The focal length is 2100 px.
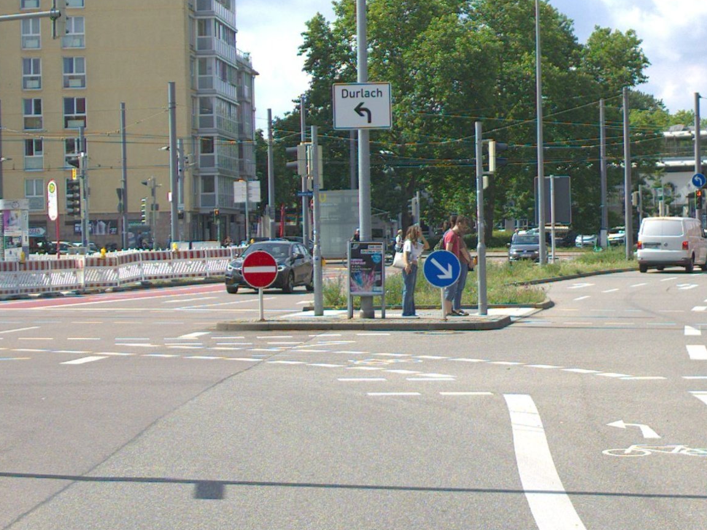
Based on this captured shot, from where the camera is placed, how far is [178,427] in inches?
660

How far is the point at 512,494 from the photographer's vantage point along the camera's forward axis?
12.6m

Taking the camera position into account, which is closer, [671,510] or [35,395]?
[671,510]

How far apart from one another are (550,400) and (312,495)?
23.5 ft

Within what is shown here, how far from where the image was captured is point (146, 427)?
16.7m

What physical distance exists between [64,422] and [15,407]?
5.04ft

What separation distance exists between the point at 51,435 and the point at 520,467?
392cm

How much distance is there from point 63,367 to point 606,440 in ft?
30.8

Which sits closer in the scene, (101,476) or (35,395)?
(101,476)

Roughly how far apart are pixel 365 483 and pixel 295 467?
119 cm

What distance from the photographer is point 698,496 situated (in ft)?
41.1

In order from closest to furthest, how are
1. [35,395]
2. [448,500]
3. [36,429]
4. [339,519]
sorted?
[339,519], [448,500], [36,429], [35,395]

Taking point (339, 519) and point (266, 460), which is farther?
point (266, 460)

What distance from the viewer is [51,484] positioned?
13.1 metres

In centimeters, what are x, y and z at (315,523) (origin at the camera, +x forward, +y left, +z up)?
(1127, 20, -137)

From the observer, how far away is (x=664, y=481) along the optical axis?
1331 cm

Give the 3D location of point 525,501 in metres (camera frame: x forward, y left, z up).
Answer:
(12.32, -1.01, -1.38)

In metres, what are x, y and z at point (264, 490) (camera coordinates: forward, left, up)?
(12.77, 0.54, -1.36)

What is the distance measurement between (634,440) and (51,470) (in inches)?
183

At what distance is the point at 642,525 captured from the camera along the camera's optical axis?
11.2m

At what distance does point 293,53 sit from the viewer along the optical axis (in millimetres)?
34170

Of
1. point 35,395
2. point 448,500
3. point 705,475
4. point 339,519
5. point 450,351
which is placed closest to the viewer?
point 339,519

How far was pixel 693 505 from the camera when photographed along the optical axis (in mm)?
12288
